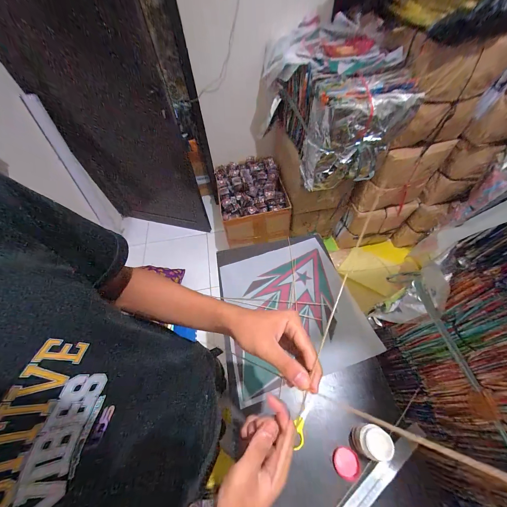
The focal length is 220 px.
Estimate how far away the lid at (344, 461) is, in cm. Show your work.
Endpoints: (347, 446), (347, 481)
True span ~ 7.5 cm
Span in pixels = 481 - 446 = 35 px
Distance = focal length * true span / span in pixels = 220 * 7.5 / 35 = 47.1 cm
